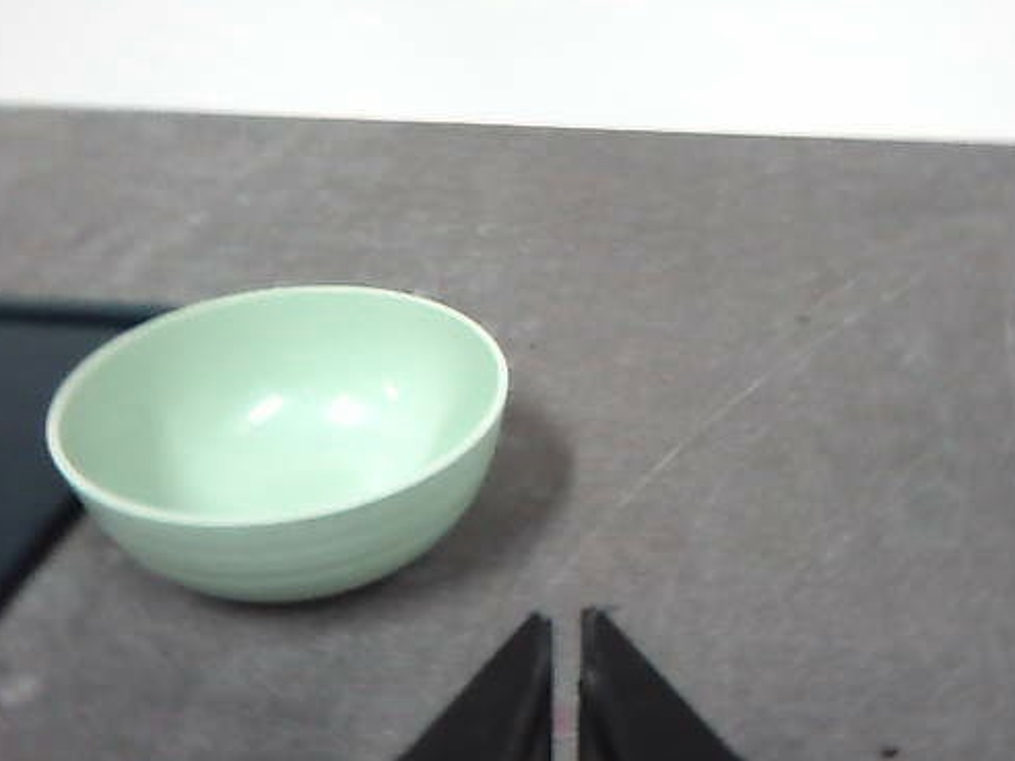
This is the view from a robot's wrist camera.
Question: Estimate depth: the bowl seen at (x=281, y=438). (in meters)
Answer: 0.359

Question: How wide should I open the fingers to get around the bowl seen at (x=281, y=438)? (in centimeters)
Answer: 12.4

